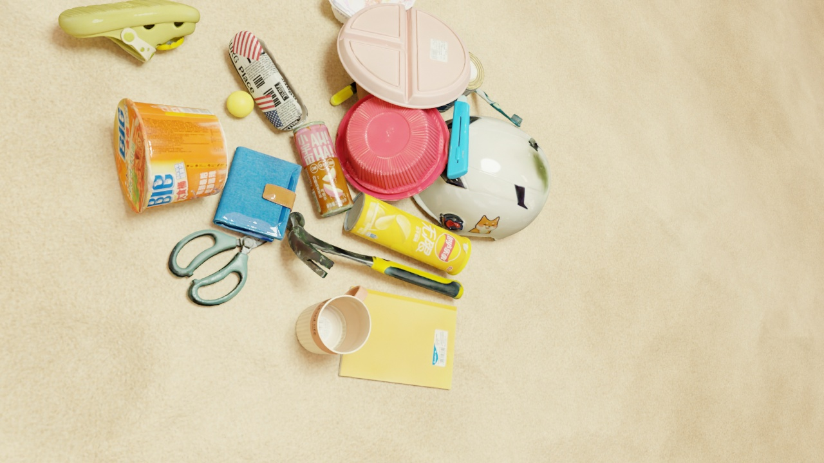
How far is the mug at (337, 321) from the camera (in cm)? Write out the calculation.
Opposite edges: (295, 324), (371, 324)
Real span ~ 11.3 cm
Span in the image = 371 - 295 = 76 px
Focal length ~ 590 px
Depth = focal length * real span / span in the image = 590 * 11.3 / 76 = 87.7 cm
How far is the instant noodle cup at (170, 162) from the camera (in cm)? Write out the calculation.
Opposite edges: (113, 155), (227, 155)
Real span ~ 15.5 cm
Span in the image = 227 - 113 = 114 px
Depth = focal length * real span / span in the image = 590 * 15.5 / 114 = 80.2 cm
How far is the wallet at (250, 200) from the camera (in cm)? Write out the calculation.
Opposite edges: (271, 156), (245, 235)
Real span ~ 12.6 cm
Span in the image = sqrt((271 - 245)**2 + (235 - 156)**2) = 83 px
Depth = focal length * real span / span in the image = 590 * 12.6 / 83 = 89.6 cm
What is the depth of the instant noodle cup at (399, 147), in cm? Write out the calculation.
Opposite edges: (335, 147), (448, 147)
Real span ~ 18.4 cm
Span in the image = 448 - 335 = 113 px
Depth = focal length * real span / span in the image = 590 * 18.4 / 113 = 96.1 cm
